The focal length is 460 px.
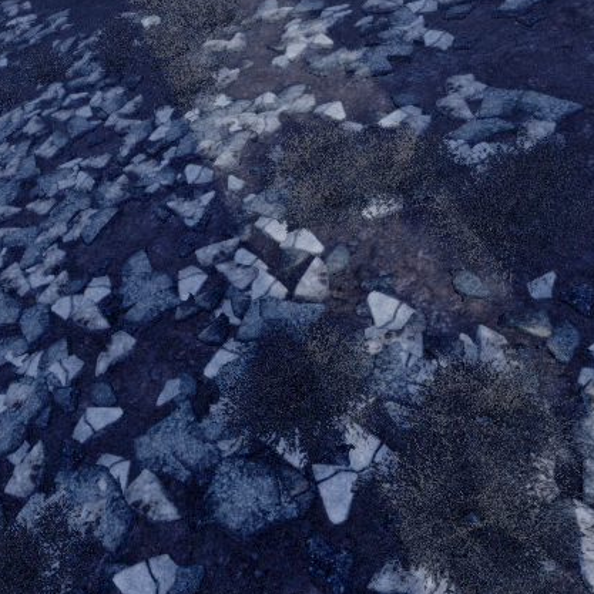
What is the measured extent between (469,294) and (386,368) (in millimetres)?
1003

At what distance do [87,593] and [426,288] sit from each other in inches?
146

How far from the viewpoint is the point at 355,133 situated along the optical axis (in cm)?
571

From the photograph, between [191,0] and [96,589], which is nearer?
[96,589]

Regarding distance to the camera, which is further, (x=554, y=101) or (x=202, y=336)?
(x=554, y=101)

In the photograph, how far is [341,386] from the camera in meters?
3.66

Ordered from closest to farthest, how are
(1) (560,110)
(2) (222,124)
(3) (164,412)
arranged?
(3) (164,412)
(1) (560,110)
(2) (222,124)

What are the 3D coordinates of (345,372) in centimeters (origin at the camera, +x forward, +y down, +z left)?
(345, 58, -35)

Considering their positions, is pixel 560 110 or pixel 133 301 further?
pixel 560 110

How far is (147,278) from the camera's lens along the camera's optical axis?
4813 millimetres

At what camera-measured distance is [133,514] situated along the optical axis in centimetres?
326

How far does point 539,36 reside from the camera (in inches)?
249

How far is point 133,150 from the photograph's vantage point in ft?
21.4

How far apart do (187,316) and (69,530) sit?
214cm

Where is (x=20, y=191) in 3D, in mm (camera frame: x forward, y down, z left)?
(6376, -1512, 4017)

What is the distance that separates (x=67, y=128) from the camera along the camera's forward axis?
7.20 meters

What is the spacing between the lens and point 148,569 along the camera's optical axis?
9.77ft

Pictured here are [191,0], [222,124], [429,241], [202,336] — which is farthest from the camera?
[191,0]

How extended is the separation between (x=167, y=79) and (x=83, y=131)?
1.53 metres

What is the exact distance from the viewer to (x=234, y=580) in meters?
2.95

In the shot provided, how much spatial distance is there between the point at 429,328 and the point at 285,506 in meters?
1.90

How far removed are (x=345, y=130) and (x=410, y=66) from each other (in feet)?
5.70

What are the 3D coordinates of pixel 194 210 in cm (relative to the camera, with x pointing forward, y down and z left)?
(538, -99, 123)
